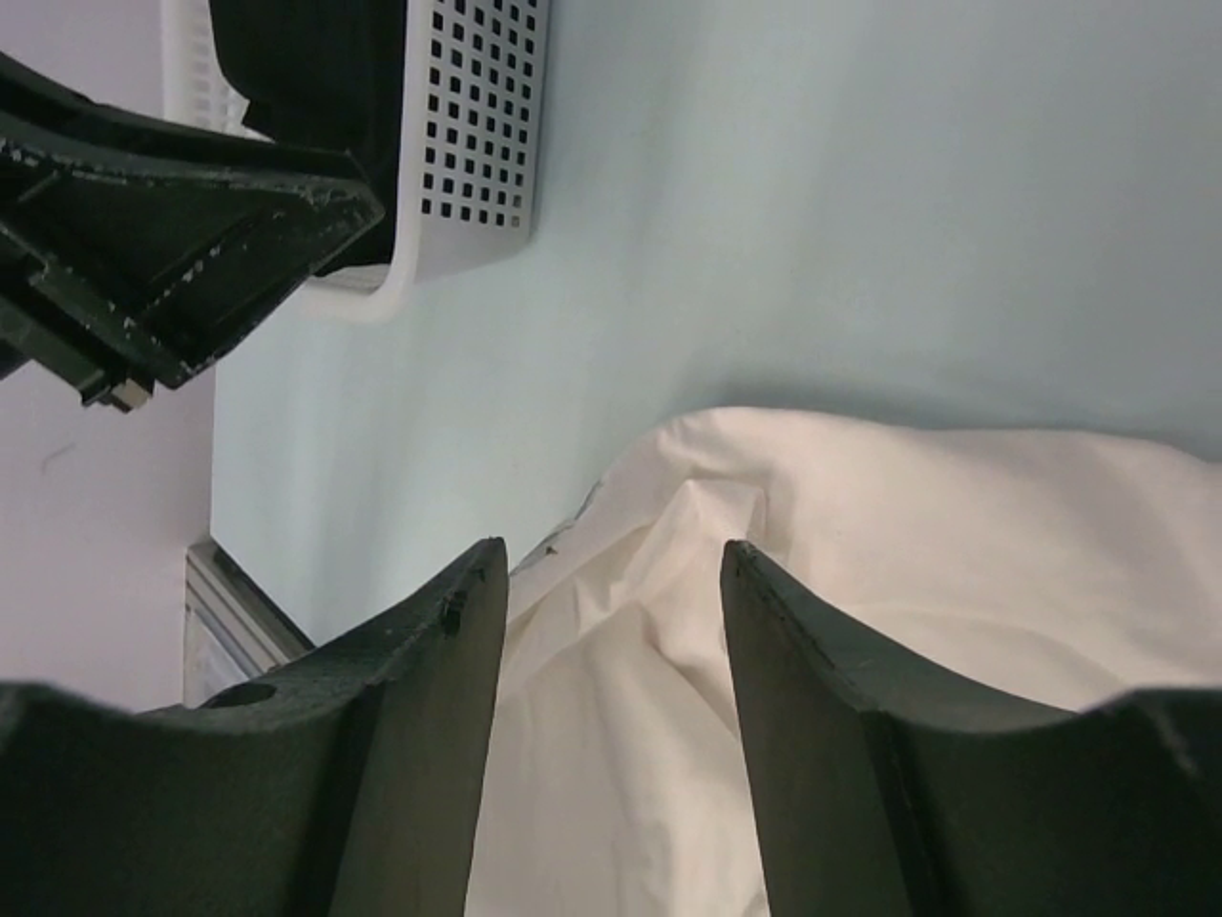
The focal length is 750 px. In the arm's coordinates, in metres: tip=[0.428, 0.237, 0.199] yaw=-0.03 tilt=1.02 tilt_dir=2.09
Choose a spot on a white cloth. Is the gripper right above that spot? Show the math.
White cloth: pixel (1045, 564)
Spot straight below the gripper: (909, 483)
Error right in the picture ≈ 0.045 m
Error up in the picture ≈ -0.025 m
Picture right, in the arm's axes = (cos(yaw), sin(yaw)) = (cos(-0.03), sin(-0.03)) = (1.000, -0.030)
Picture up, in the arm's axes = (-sin(yaw), cos(yaw)) = (0.030, 1.000)
Move = error right × picture right + error up × picture up = 0.045 × (1.000, -0.030) + (-0.025) × (0.030, 1.000) = (0.044, -0.026) m
New position = tip + move = (0.428, 0.237) + (0.044, -0.026) = (0.472, 0.211) m
Length of the move = √(0.044² + (-0.026)²) = 0.051 m
Lined up (within 0.02 m)? 0.051 ≥ 0.02, so no
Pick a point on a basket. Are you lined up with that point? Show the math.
Basket: pixel (472, 62)
Spot straight below the gripper: (909, 483)
Error right in the picture ≈ -0.174 m
Error up in the picture ≈ 0.183 m
Picture right, in the arm's axes = (cos(yaw), sin(yaw)) = (cos(-0.03), sin(-0.03)) = (1.000, -0.030)
Picture up, in the arm's axes = (-sin(yaw), cos(yaw)) = (0.030, 1.000)
Move = error right × picture right + error up × picture up = -0.174 × (1.000, -0.030) + 0.183 × (0.030, 1.000) = (-0.169, 0.188) m
New position = tip + move = (0.428, 0.237) + (-0.169, 0.188) = (0.259, 0.425) m
Length of the move = √((-0.169)² + 0.188²) = 0.253 m
Lined up (within 0.02 m)? 0.253 ≥ 0.02, so no
